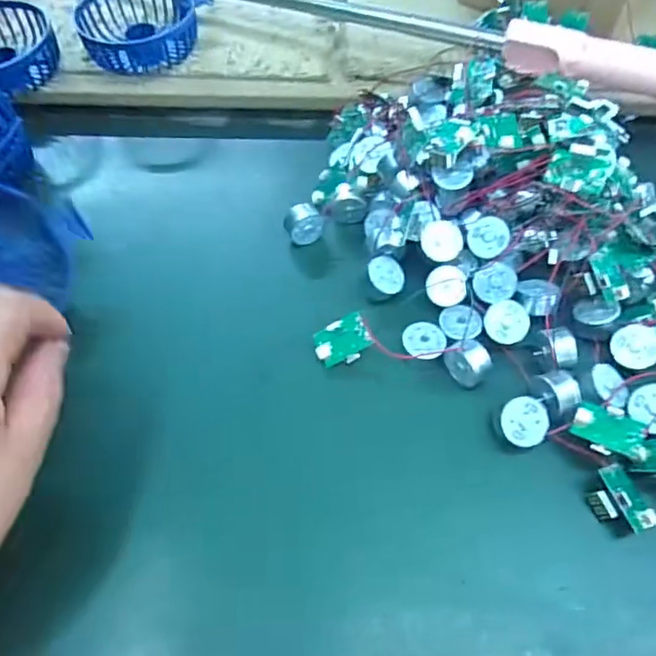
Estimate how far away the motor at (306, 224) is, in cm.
36.6
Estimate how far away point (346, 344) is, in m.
0.314
